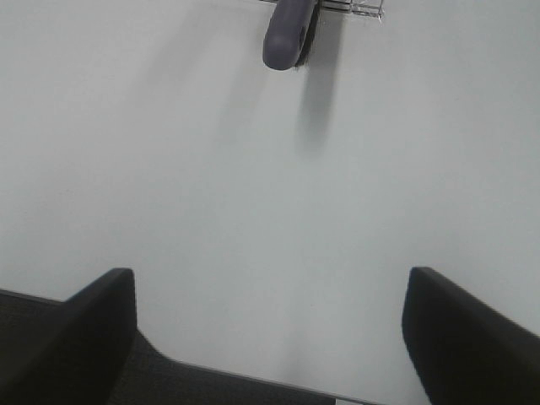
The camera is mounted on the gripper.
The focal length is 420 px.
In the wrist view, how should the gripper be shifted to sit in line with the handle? right 1.9 cm / up 7.5 cm
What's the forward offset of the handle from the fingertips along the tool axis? approx. 23.4 cm
